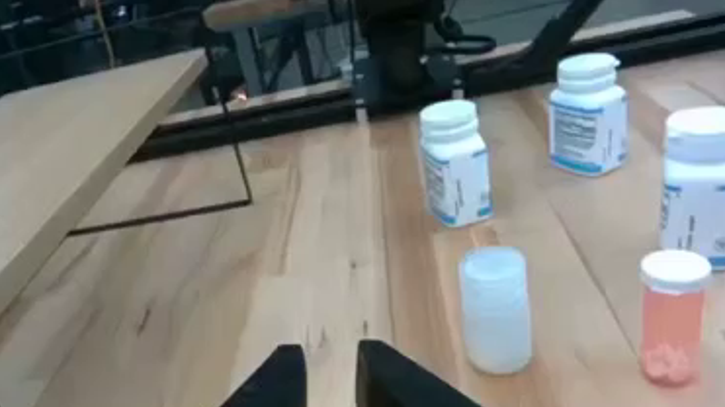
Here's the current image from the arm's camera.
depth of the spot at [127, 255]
54.3 centimeters

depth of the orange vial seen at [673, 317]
30.0 centimeters

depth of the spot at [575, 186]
51.3 centimeters

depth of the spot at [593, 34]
78.8 centimeters

